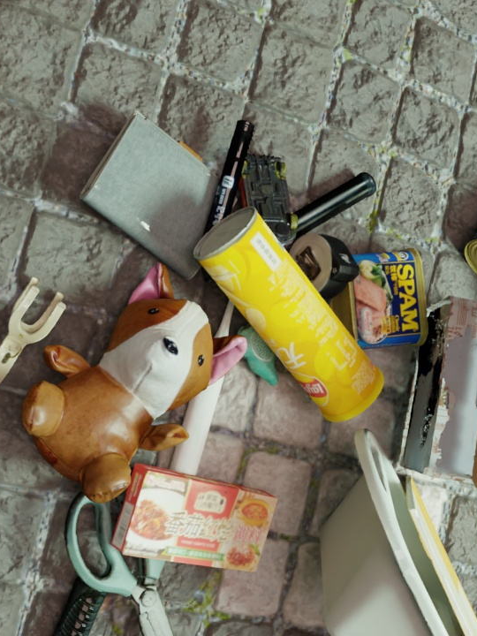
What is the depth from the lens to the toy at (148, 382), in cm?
70.4
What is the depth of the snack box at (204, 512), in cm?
74.2
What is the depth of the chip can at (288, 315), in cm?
74.7
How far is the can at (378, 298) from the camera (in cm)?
82.8
